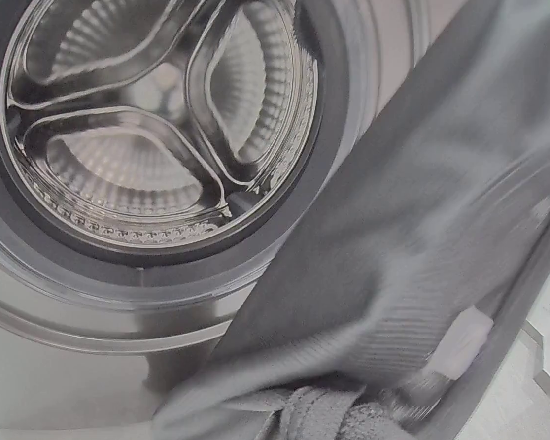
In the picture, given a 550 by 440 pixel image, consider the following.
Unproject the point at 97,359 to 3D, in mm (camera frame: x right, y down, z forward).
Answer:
(-202, 145, 225)

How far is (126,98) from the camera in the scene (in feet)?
1.215

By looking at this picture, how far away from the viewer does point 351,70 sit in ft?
0.633

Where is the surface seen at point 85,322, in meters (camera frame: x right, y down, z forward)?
(-0.189, 0.093, 0.207)

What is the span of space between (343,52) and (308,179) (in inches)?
5.06

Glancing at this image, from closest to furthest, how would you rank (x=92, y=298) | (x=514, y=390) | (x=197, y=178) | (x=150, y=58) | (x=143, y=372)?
(x=92, y=298) < (x=143, y=372) < (x=150, y=58) < (x=197, y=178) < (x=514, y=390)

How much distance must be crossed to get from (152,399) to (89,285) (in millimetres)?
236

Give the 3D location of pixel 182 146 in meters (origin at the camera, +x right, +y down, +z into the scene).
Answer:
(-0.168, -0.135, 0.453)

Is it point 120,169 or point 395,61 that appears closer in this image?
point 395,61

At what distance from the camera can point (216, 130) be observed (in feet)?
1.527

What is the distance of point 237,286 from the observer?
0.270m

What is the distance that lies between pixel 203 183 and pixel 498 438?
3.966 ft

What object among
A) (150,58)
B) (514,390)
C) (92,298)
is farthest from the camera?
(514,390)

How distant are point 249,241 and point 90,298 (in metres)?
0.172

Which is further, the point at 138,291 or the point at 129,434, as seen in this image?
the point at 129,434

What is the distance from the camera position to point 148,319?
0.782 ft

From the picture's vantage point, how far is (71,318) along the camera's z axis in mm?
198

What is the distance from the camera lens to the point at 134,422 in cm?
32.0

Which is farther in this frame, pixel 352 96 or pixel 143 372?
pixel 143 372

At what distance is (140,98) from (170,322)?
34.8 cm

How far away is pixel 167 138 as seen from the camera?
17.09 inches

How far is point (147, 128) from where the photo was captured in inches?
16.17

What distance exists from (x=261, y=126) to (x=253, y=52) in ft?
0.467
